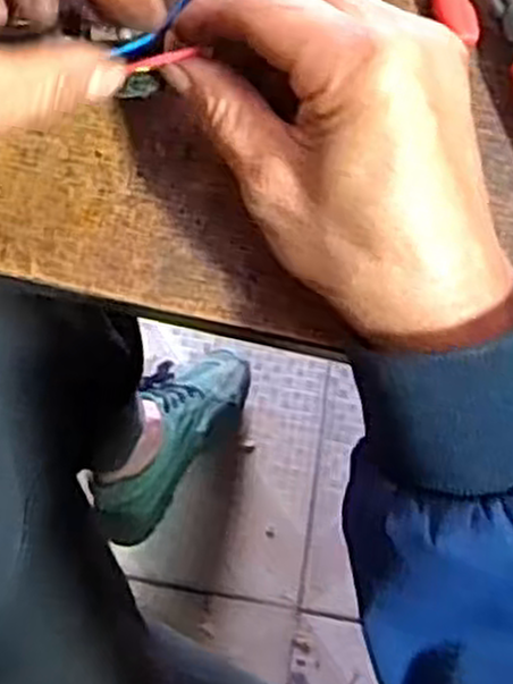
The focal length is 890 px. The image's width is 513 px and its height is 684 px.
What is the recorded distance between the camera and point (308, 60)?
243mm

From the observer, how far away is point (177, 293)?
1.047 feet

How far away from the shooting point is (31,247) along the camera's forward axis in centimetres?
31.7

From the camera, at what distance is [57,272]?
1.041ft

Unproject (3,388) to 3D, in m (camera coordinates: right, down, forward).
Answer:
(-0.148, 0.027, 0.524)

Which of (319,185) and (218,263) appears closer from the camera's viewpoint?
(319,185)

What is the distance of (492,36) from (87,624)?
412 millimetres

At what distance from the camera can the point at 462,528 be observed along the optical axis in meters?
0.26

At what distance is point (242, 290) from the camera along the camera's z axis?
322mm

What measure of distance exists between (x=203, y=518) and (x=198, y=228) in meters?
0.80

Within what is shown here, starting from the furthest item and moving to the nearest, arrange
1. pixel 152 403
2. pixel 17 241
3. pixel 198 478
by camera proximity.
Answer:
pixel 198 478 → pixel 152 403 → pixel 17 241

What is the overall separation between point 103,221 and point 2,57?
88 mm

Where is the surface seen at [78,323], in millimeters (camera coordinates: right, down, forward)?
(-111, -12, 553)

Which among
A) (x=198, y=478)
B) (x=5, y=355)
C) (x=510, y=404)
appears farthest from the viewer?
(x=198, y=478)

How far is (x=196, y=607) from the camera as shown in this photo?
1081 millimetres

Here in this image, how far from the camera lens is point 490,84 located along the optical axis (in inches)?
13.46

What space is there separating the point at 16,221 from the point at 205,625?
0.84 meters

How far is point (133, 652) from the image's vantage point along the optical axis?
59.3 cm

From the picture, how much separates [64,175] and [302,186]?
0.10 m

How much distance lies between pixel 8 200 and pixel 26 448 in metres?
0.25

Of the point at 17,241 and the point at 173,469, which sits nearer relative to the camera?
the point at 17,241

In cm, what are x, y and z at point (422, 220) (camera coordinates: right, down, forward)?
(4.7, -3.5, 25.6)

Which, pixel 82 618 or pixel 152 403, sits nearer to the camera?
pixel 82 618
